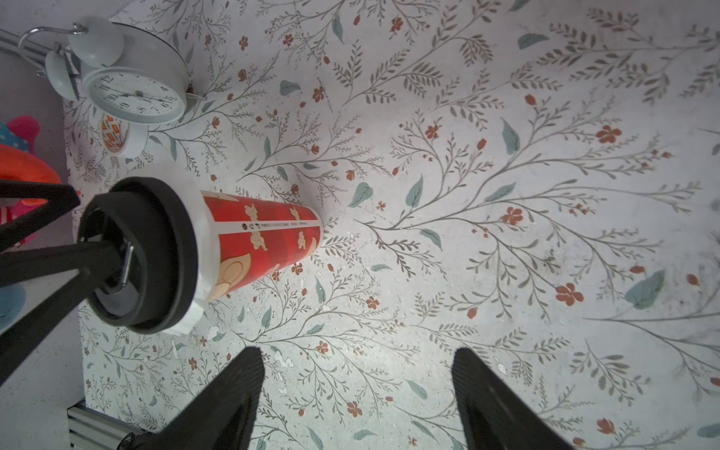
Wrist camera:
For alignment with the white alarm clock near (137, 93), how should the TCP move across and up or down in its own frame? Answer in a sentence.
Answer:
The sideways and vertical offset from the gripper's axis to the white alarm clock near (137, 93) is 29 cm left and 8 cm up.
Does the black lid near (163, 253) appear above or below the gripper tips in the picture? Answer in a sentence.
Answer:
In the picture, the black lid near (163, 253) is above the gripper tips.
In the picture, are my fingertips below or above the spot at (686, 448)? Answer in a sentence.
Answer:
The fingertips appear above the spot at (686, 448) in the picture.
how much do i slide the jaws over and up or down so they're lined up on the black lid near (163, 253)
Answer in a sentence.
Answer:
The in-plane displacement between the gripper axis and the black lid near (163, 253) amounts to 11 cm left and 1 cm up.
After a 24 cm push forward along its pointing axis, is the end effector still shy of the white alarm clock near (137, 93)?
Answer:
Yes
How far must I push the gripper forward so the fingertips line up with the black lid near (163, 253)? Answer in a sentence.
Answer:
Depth-wise, along the approach, the black lid near (163, 253) lies in front of the fingers by 5 cm.
